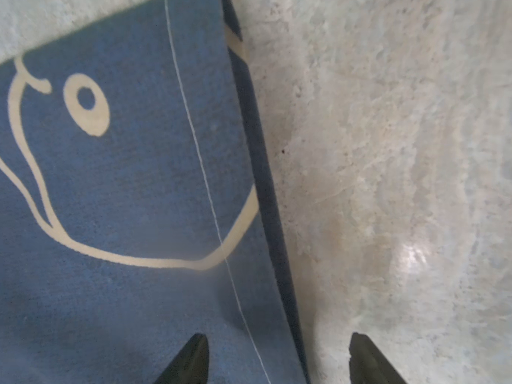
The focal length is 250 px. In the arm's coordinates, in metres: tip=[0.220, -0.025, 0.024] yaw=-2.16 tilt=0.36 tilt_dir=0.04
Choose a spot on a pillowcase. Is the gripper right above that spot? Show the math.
Pillowcase: at (86, 197)
Going straight down, the gripper lands at: (286, 324)
Offset right in the image ≈ -0.086 m
Offset up in the image ≈ 0.047 m
Image right, in the arm's axes = (cos(yaw), sin(yaw)) = (cos(-2.16), sin(-2.16)) = (-0.556, -0.831)
Image up, in the arm's axes = (-sin(yaw), cos(yaw)) = (0.831, -0.556)
Move = offset right × image right + offset up × image up = -0.086 × (-0.556, -0.831) + 0.047 × (0.831, -0.556) = (0.087, 0.045) m
Goal = tip + move = (0.220, -0.025) + (0.087, 0.045) = (0.307, 0.020) m
Distance to move = √(0.087² + 0.045²) = 0.098 m
Lined up (within 0.02 m)? 0.098 ≥ 0.02, so no
